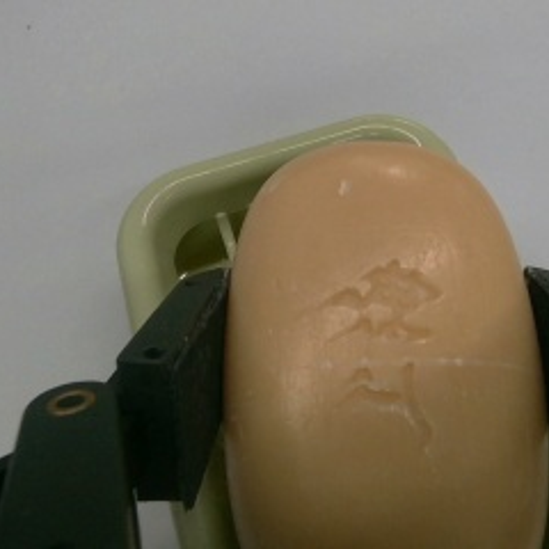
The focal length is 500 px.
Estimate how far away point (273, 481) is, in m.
0.073
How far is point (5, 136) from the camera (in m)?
0.163
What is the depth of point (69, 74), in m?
0.173
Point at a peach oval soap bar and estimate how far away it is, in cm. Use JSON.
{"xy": [387, 419], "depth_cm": 7.2}
